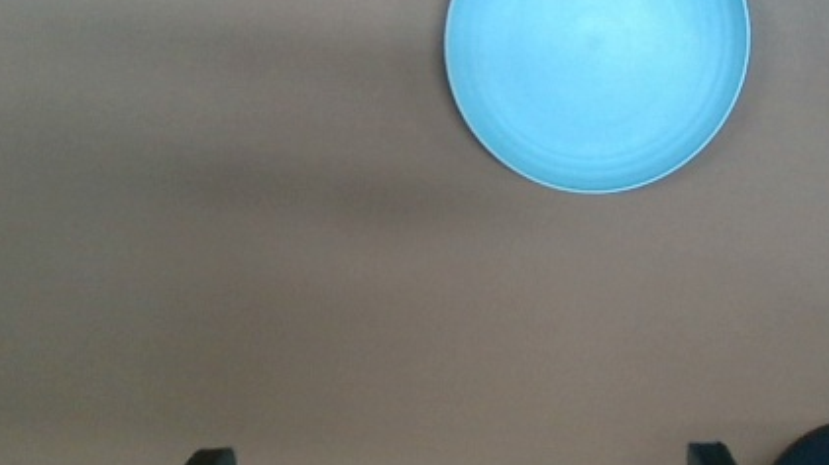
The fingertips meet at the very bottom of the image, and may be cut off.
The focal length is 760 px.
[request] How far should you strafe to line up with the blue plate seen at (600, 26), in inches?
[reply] right: 2.8 inches
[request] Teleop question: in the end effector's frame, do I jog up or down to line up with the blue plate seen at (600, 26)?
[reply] up
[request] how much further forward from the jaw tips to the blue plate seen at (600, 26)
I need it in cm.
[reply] about 36.6 centimeters
